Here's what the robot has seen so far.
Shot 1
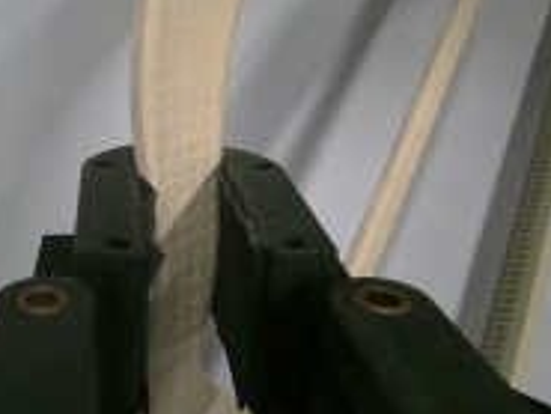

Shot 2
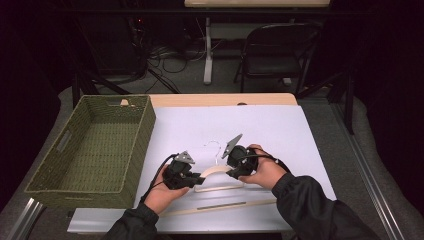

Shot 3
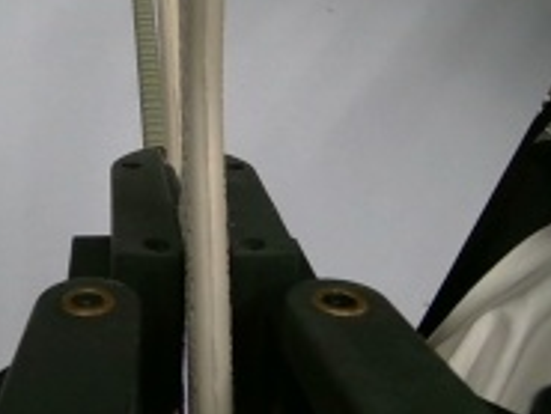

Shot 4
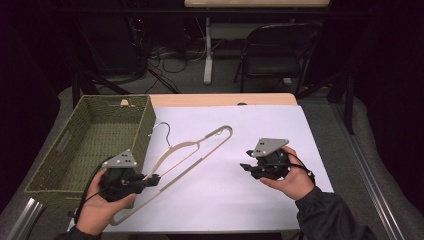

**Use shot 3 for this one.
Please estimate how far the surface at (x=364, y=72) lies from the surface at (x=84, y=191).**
About 166 millimeters.

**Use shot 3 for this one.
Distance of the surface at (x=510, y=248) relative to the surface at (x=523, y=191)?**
Just about 44 millimeters.

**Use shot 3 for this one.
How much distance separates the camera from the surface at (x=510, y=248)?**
The surface at (x=510, y=248) sits about 414 millimeters away.

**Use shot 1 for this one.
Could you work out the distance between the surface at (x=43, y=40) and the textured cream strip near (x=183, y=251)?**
It's about 85 millimeters.

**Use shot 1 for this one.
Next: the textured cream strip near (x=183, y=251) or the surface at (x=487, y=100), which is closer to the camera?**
The textured cream strip near (x=183, y=251) is closer.

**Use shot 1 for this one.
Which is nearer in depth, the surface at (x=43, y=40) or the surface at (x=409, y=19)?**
The surface at (x=43, y=40) is closer to the camera.

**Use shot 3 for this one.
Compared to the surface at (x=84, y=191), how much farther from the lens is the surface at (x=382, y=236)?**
Around 44 millimeters deeper.

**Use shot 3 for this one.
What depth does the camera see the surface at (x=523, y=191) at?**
Roughly 438 millimeters.

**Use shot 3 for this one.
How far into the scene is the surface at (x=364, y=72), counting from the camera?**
I'd say 355 millimeters.

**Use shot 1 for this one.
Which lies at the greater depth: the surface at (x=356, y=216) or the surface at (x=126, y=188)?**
Looks like the surface at (x=356, y=216).

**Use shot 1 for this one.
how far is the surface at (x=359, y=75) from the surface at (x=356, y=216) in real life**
Approximately 41 millimeters.

